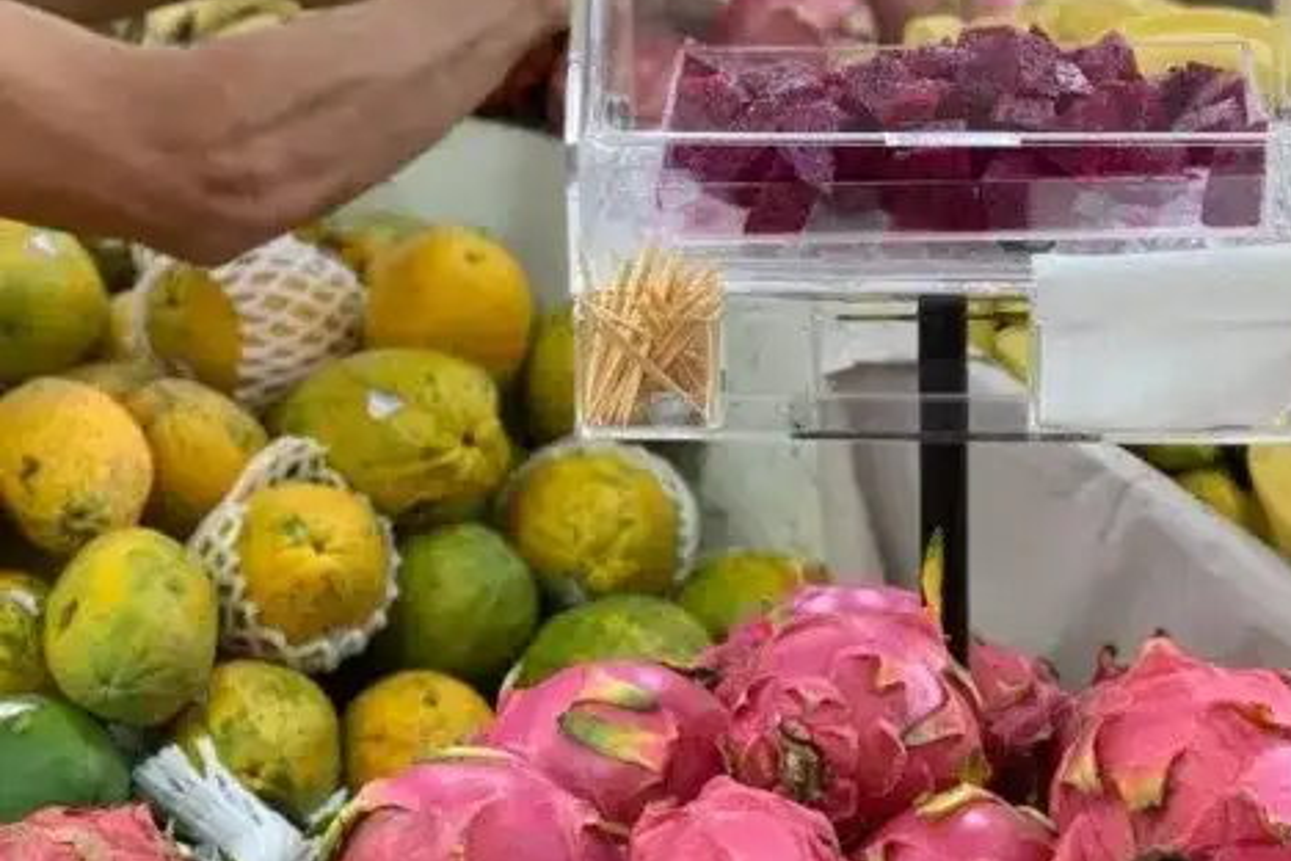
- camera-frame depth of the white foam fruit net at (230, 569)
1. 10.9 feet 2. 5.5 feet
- 2
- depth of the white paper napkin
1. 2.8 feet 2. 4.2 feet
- 2
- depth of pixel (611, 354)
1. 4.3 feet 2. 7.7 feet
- 1
